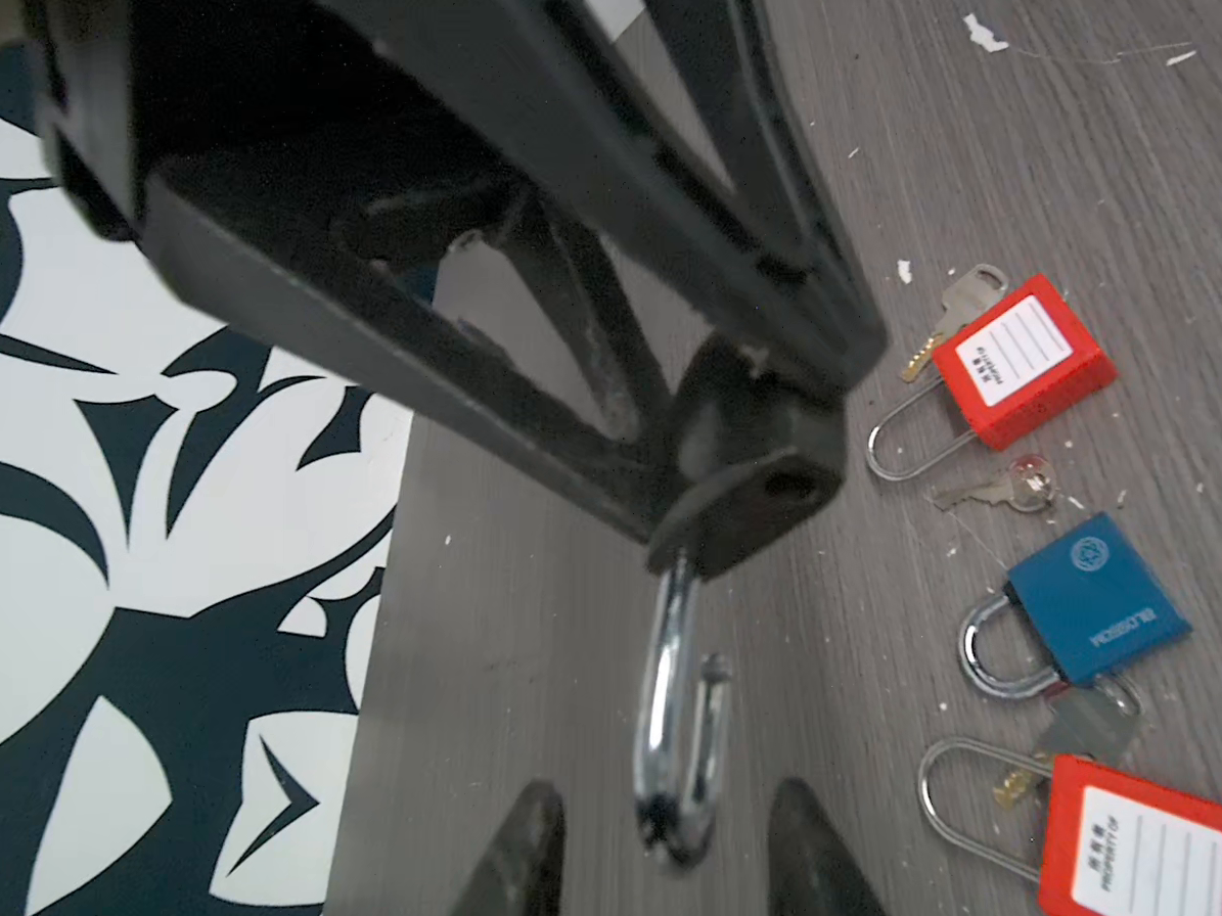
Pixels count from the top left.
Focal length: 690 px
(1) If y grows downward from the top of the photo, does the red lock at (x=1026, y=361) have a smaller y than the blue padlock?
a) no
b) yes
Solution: b)
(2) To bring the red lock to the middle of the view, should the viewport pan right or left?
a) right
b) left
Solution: a)
